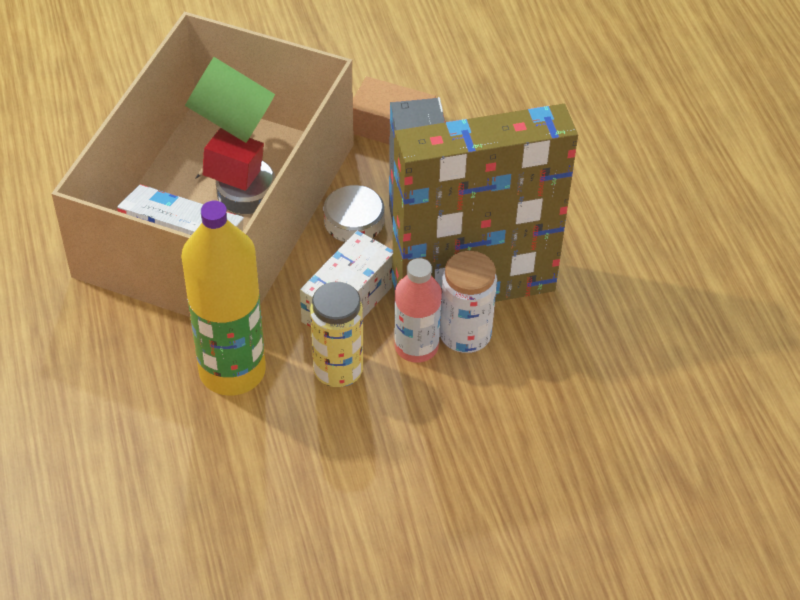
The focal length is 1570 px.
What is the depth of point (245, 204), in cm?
219.8
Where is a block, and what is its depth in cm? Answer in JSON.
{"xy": [232, 159], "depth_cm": 216.1}
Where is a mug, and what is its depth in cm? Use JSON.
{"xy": [230, 99], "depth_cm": 212.5}
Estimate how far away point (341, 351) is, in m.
1.973
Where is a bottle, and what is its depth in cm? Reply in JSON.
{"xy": [417, 313], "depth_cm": 198.4}
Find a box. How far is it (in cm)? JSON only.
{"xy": [486, 195], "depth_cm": 195.4}
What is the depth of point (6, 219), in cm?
221.2
